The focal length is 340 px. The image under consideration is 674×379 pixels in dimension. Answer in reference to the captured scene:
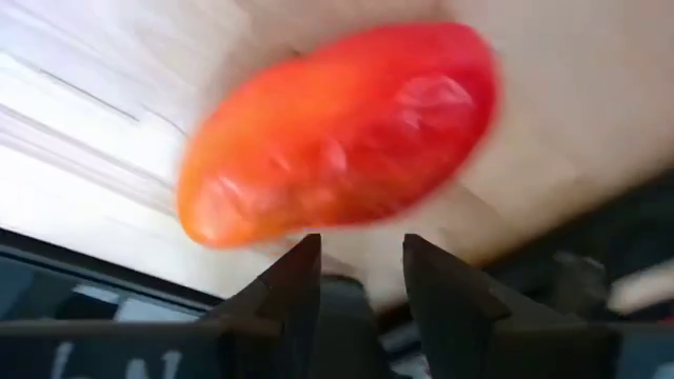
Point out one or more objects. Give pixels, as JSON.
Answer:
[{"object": "orange-red mango", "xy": [337, 131]}]

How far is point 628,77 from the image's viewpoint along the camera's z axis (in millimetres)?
136

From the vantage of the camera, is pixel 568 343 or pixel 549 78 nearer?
pixel 568 343

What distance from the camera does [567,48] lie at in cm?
12.7

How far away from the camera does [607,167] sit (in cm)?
17.1

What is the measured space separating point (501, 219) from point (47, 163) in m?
0.23

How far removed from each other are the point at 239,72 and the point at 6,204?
0.479ft

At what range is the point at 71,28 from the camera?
11.5 centimetres

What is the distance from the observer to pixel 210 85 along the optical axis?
0.13 m

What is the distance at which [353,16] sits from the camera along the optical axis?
116mm

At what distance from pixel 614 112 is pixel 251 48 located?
0.15 meters

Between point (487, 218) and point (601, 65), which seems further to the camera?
point (487, 218)

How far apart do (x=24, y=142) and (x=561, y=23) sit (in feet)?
0.72

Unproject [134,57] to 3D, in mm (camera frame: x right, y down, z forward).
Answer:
(-73, -48, 122)

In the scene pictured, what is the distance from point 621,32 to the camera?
0.12 m

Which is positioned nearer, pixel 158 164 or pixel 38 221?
pixel 158 164

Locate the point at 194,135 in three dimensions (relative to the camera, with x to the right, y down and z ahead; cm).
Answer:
(-6.1, -2.3, 14.4)

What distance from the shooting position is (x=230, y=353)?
0.04 metres
